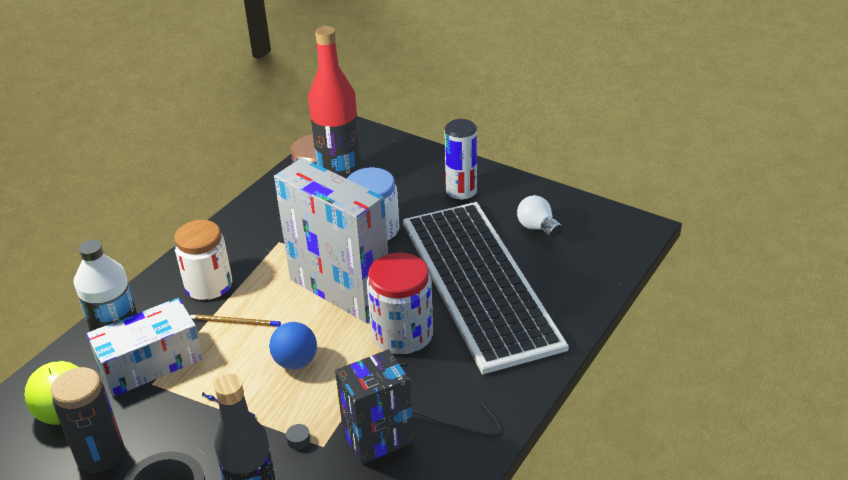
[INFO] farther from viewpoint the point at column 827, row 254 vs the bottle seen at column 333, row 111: The point at column 827, row 254.
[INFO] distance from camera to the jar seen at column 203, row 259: 5 feet.
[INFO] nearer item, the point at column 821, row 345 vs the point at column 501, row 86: The point at column 821, row 345.
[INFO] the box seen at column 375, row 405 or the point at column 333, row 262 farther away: The point at column 333, row 262.
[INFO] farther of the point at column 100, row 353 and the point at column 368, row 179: The point at column 368, row 179.
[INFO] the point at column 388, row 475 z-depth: 4 feet.
